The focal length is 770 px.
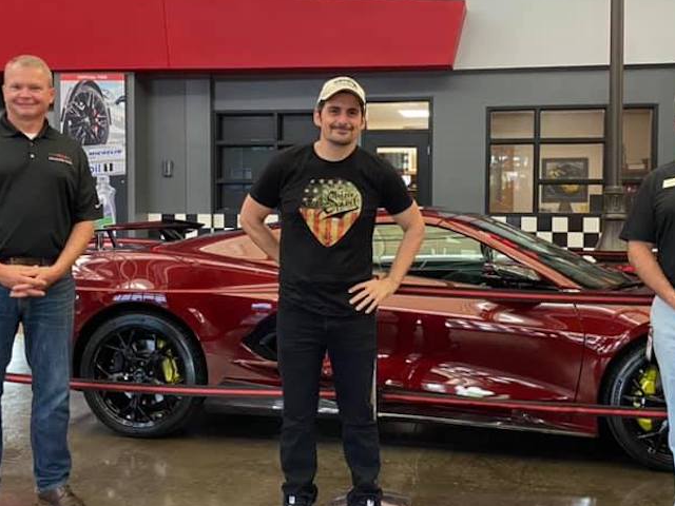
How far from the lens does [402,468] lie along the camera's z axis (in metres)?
3.62

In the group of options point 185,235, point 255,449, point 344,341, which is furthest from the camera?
point 185,235

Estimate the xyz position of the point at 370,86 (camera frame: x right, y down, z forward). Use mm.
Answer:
(407, -2026, 9276)

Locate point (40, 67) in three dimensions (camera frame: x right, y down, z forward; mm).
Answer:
(-1135, -709, 2940)

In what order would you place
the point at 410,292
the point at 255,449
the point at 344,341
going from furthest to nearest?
1. the point at 255,449
2. the point at 410,292
3. the point at 344,341

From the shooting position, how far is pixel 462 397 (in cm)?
342

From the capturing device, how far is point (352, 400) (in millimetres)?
2746

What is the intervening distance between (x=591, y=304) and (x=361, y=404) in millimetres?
1095

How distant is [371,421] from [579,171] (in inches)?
268

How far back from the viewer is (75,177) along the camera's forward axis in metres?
3.01

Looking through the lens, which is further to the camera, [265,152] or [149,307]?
[265,152]

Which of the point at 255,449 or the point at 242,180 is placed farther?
the point at 242,180

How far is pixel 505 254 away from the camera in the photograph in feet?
12.0

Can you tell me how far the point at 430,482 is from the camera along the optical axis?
11.3 feet

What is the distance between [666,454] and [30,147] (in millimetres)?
3006

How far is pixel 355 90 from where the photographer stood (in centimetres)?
262

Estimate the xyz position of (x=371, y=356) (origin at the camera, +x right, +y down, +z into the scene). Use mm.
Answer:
(124, 370, 2760)

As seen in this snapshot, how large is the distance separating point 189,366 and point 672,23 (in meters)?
7.05

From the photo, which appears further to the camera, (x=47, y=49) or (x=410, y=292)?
(x=47, y=49)

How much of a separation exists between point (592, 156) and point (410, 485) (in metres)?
6.40

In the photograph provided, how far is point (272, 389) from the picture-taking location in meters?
3.66

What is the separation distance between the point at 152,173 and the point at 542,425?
745 centimetres

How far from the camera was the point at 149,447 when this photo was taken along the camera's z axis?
3936 mm
